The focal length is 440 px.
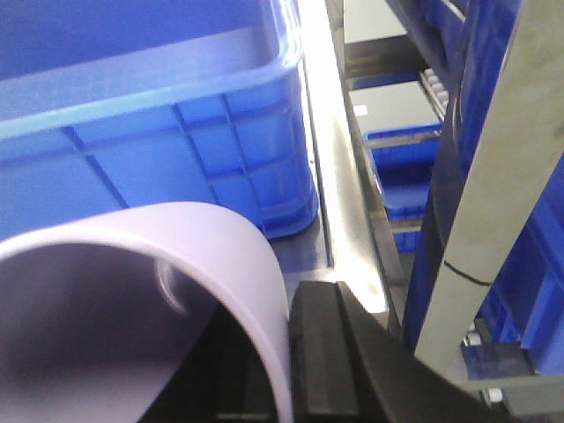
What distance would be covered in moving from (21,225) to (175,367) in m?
0.236

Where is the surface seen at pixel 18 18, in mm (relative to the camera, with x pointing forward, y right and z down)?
(510, -308, -209)

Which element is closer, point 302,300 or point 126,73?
point 302,300

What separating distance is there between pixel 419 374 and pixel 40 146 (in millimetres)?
270

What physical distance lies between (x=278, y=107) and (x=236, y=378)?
213 millimetres

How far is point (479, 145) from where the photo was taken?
216mm

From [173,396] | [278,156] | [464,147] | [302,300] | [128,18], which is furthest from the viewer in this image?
[128,18]

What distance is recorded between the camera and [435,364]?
42.4 cm

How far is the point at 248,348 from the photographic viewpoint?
0.089m

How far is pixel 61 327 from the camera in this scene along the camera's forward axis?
136 millimetres

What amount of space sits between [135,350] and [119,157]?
0.166 m

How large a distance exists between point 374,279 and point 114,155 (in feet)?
0.652

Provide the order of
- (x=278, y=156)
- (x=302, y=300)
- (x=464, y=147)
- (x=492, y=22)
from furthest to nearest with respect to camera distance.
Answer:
(x=278, y=156) → (x=464, y=147) → (x=492, y=22) → (x=302, y=300)

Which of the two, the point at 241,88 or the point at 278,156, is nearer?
the point at 241,88

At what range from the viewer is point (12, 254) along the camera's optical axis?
0.093m

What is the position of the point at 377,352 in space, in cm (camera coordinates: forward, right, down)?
(8.5, 1.8, 3.0)

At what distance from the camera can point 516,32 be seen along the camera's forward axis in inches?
6.69

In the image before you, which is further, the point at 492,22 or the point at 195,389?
the point at 492,22

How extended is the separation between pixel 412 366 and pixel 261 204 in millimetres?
270

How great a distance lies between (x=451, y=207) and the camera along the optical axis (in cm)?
26.8

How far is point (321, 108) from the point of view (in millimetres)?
423

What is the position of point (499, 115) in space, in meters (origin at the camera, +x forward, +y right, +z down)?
(0.200, 0.099, -0.038)

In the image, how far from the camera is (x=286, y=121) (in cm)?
28.6
